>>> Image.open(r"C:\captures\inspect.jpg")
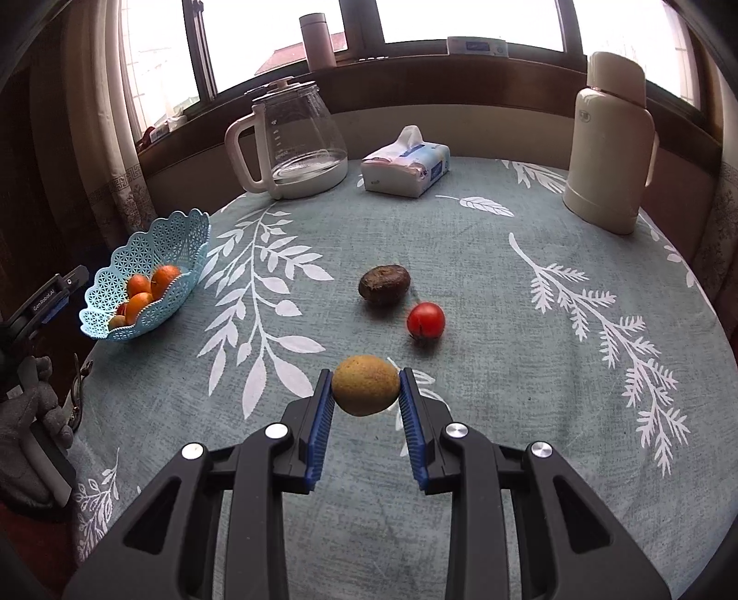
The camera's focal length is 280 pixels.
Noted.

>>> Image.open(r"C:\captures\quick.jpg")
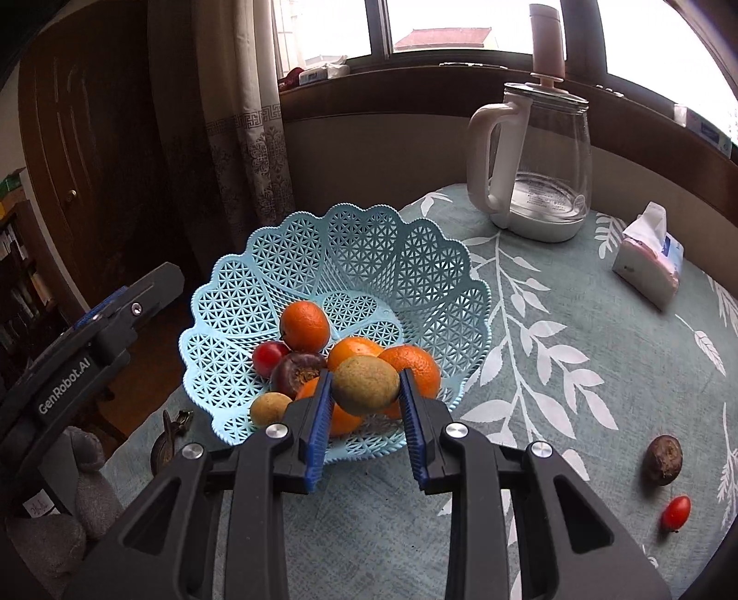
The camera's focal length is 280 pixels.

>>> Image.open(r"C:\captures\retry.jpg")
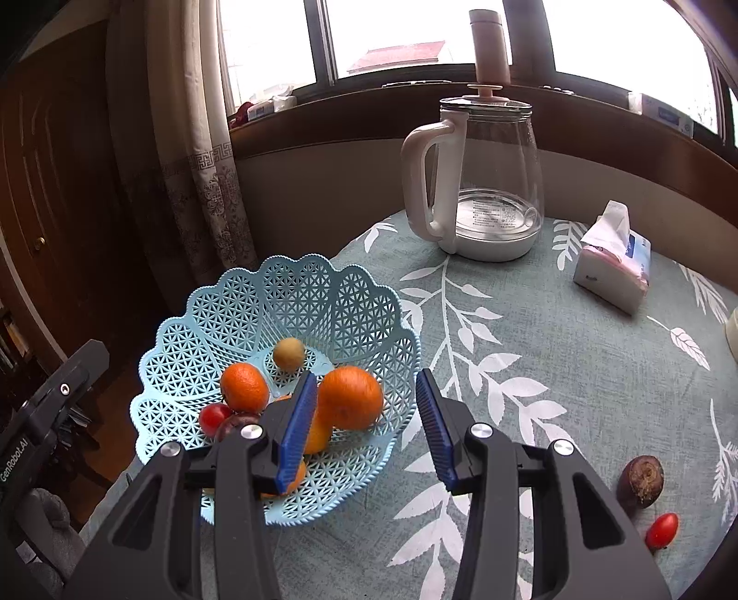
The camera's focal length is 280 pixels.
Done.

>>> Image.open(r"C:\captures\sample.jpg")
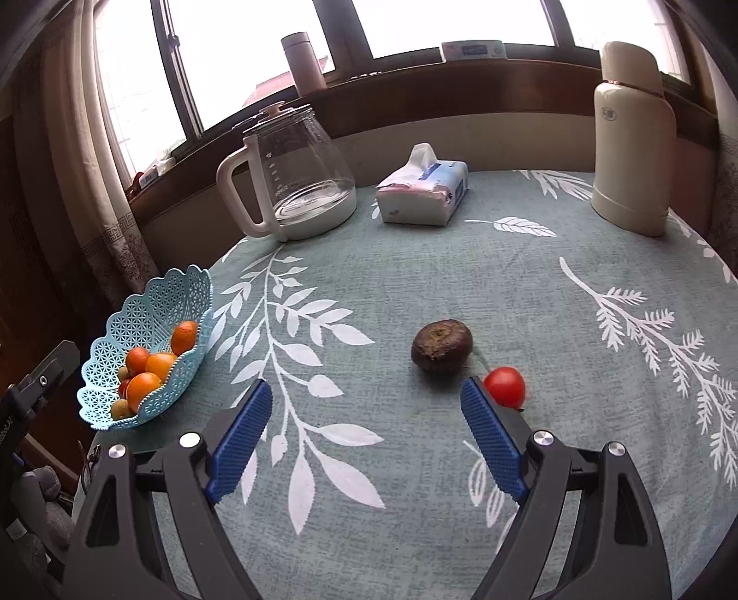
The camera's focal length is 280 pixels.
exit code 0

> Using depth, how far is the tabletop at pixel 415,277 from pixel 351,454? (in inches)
6.4 in
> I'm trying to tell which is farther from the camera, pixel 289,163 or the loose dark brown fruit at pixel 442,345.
pixel 289,163
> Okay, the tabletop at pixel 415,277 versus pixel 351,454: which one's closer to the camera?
pixel 351,454
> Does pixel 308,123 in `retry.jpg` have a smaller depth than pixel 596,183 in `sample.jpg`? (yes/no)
no
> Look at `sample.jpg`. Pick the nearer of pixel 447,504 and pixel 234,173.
pixel 447,504
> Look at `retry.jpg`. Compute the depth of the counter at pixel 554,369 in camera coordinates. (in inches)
7.5 in
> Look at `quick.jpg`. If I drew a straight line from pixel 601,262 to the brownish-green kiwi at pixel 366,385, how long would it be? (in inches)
13.3 in
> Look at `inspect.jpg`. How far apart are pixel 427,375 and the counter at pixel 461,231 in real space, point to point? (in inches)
6.8 in
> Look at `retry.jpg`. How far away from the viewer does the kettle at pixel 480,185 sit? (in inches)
11.0 in
